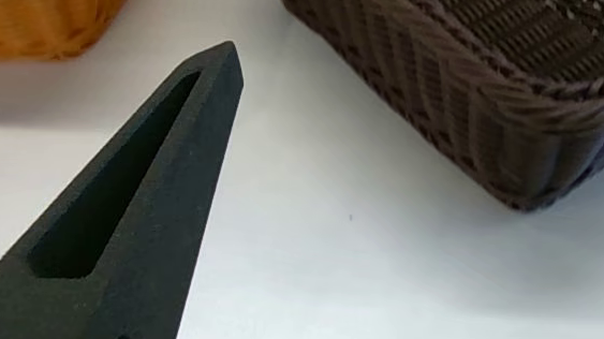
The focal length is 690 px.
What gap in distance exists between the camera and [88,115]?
1.424 ft

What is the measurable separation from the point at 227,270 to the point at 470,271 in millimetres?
117

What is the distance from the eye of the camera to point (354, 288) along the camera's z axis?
0.339 meters

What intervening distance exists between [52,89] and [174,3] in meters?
0.106

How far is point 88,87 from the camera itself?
0.450 metres

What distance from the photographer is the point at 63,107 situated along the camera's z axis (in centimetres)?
44.0

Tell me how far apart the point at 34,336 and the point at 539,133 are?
9.64 inches

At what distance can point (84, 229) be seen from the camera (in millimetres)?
97

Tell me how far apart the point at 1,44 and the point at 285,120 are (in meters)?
0.181

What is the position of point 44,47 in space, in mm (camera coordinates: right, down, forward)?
(-155, -77, 458)

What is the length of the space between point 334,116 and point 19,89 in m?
0.189

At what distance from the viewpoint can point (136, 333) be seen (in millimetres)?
92

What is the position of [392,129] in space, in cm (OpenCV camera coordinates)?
(5.4, -2.4, 40.7)

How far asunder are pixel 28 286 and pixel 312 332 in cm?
25.1

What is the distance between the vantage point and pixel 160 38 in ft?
1.576

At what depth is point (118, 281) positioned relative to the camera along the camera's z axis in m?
0.087

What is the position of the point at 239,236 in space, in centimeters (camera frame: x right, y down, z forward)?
(-2.9, 3.3, 36.6)

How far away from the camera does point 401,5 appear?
31.9cm
